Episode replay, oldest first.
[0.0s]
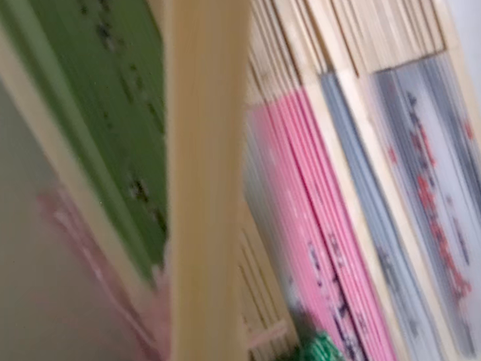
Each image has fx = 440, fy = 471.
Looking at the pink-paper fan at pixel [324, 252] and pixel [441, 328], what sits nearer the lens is the pink-paper fan at pixel [324, 252].
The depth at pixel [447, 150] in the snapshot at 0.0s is 0.14 metres.
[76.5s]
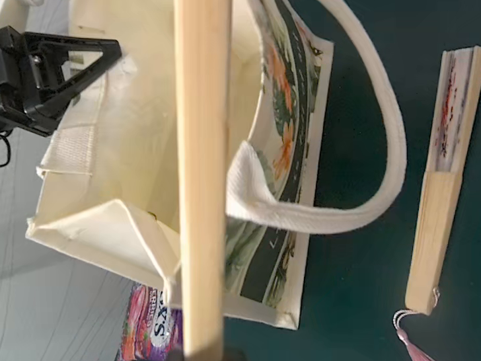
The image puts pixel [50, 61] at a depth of 0.37 metres.
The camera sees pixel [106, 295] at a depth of 0.73 metres.
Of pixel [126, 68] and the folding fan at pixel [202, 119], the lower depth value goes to the folding fan at pixel [202, 119].
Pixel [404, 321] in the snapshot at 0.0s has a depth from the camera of 0.16 metres.
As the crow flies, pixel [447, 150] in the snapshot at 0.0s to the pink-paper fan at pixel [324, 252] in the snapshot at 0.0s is 0.05 metres.
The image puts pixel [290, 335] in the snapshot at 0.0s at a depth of 0.15 metres.
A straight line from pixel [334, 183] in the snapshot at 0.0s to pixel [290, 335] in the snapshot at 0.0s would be 0.05 metres long.
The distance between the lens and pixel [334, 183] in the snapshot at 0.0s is 0.13 metres.
